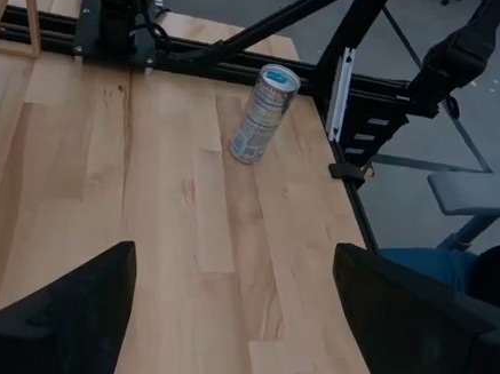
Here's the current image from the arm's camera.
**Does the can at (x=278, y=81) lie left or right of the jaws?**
right

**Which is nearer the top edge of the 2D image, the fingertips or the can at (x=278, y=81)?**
the can at (x=278, y=81)

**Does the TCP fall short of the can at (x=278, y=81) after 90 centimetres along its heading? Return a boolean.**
false

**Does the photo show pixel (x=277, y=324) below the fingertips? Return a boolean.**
true

